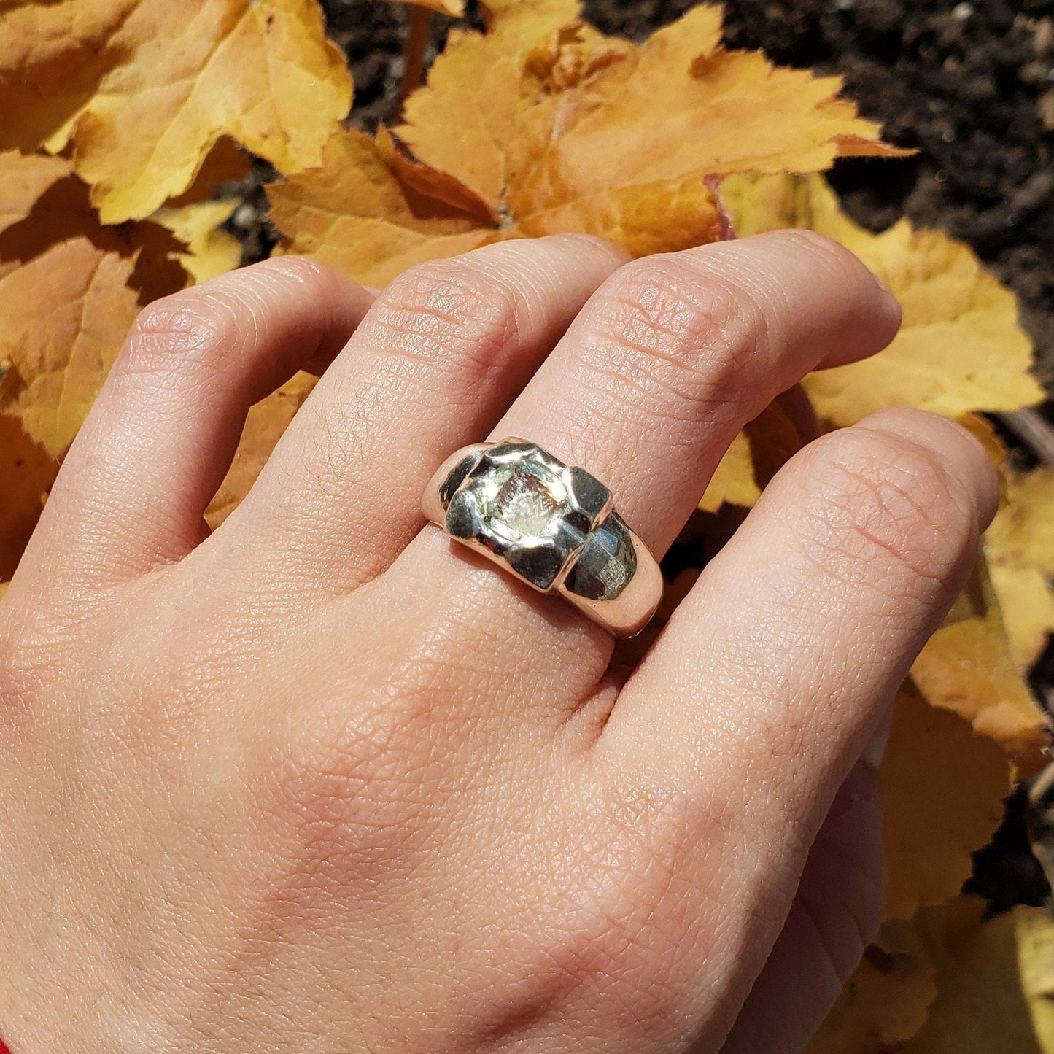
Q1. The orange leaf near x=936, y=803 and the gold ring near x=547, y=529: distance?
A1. About 78 mm.

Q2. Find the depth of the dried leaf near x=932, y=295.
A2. About 175 mm.

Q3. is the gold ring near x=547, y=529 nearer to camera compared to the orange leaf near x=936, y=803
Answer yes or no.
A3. Yes.

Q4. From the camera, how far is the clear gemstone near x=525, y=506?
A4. About 116 mm.

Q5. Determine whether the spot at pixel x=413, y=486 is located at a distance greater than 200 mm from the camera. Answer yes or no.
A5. No.

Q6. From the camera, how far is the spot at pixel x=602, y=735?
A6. About 122 mm.

